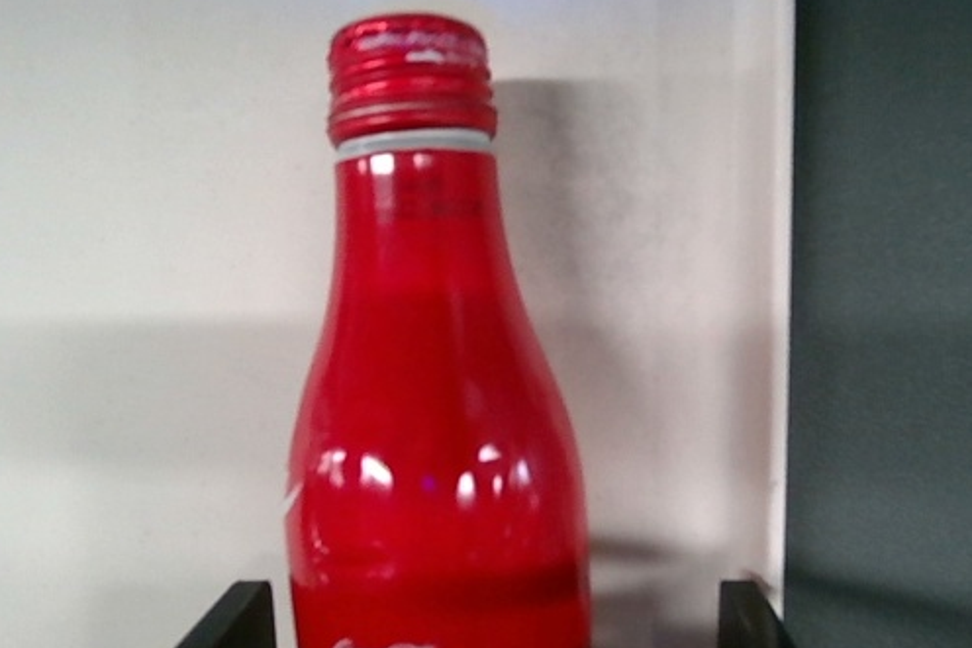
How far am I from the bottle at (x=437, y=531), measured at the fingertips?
It measures 1.8 in.
